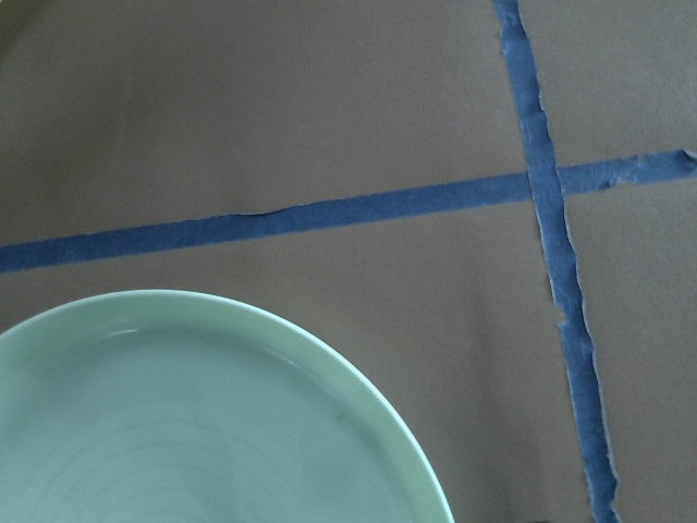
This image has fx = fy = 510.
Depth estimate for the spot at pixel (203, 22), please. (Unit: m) 0.188
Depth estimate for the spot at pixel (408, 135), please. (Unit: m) 0.176
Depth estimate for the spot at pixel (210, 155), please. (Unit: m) 0.181
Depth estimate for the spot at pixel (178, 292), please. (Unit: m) 0.161
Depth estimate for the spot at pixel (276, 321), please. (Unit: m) 0.159
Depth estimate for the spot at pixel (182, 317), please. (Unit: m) 0.163
